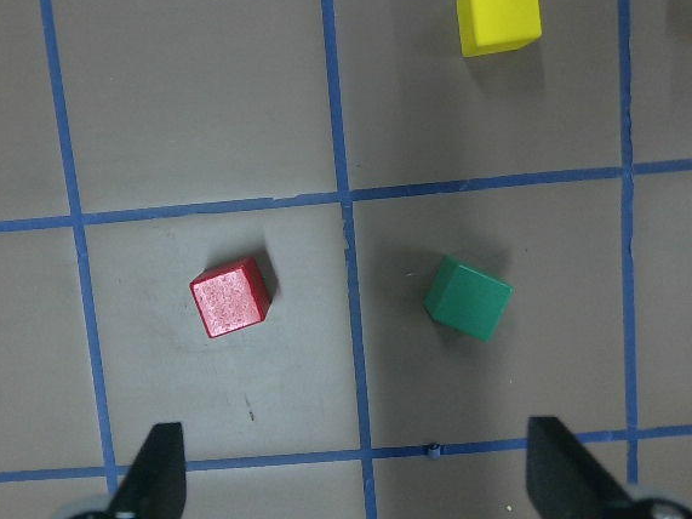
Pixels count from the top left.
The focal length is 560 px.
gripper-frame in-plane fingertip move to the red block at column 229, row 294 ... 7.8 cm left, 2.7 cm down.
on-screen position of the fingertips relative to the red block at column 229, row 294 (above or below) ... Below.
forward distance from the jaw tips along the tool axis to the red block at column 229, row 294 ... 29.3 cm.
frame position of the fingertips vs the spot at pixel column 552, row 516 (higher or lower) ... Higher.
